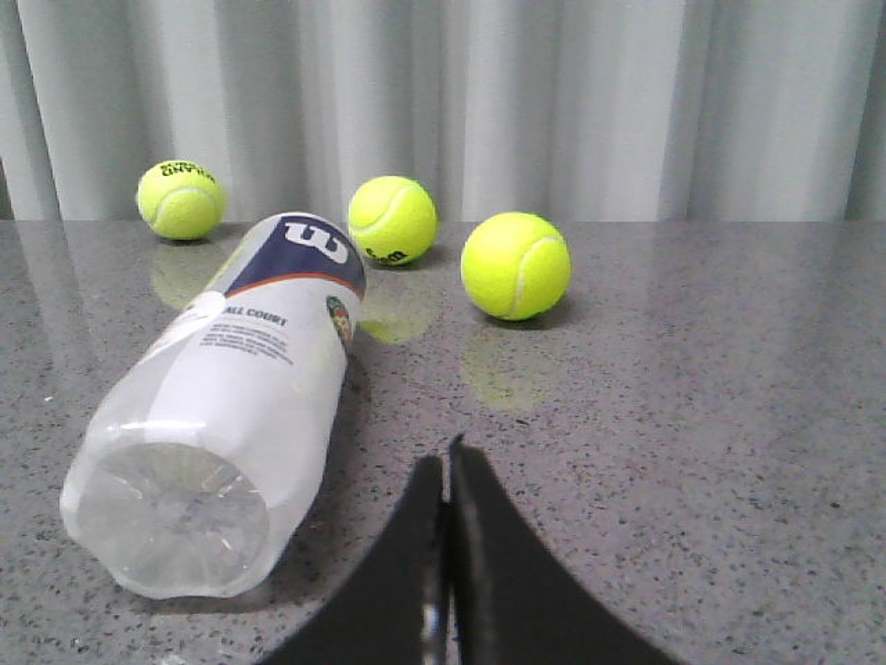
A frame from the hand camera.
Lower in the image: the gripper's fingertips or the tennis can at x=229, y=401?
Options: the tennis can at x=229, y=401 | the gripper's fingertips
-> the gripper's fingertips
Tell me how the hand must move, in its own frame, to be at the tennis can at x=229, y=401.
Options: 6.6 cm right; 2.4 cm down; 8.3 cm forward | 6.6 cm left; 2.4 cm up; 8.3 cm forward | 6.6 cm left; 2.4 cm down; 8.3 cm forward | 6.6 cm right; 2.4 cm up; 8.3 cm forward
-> 6.6 cm left; 2.4 cm down; 8.3 cm forward
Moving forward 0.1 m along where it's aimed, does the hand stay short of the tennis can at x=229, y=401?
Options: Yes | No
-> No
